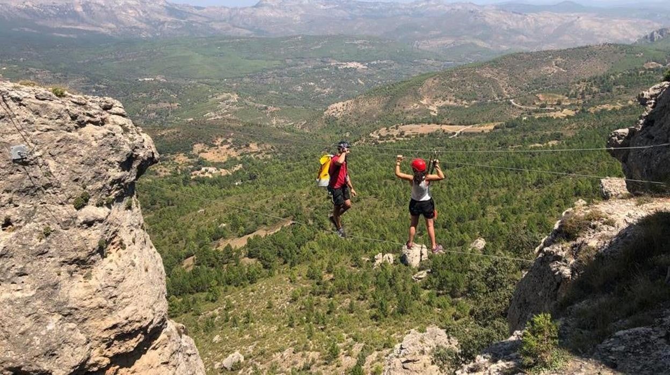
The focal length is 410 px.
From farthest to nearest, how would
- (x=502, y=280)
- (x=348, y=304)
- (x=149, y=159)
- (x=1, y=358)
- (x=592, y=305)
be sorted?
(x=348, y=304)
(x=502, y=280)
(x=149, y=159)
(x=1, y=358)
(x=592, y=305)

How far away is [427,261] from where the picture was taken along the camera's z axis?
42.9 meters

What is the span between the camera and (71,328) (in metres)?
14.9

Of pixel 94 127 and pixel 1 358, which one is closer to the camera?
pixel 1 358

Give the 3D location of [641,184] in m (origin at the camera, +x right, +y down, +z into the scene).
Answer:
(14.01, -0.16, 18.81)

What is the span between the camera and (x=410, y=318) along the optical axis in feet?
105

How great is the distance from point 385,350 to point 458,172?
56.9 m

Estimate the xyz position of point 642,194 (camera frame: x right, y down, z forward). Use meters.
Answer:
(12.20, 0.27, 16.33)

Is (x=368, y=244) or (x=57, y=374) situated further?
(x=368, y=244)

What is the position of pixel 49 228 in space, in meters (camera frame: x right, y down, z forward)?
(-10.07, 1.43, 14.52)

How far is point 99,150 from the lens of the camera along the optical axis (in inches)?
631

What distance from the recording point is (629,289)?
427 inches

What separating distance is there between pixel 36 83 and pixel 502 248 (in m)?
38.2

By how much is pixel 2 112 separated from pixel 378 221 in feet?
157

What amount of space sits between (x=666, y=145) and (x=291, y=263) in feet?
128

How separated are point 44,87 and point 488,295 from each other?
28.5m

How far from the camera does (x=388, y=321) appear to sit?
32094 millimetres

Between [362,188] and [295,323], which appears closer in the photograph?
[295,323]

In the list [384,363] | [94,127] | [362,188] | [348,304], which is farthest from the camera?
[362,188]

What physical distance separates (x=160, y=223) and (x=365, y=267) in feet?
157

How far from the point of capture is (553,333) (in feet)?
30.9

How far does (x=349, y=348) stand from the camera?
2853 centimetres

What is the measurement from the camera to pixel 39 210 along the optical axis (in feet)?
47.3
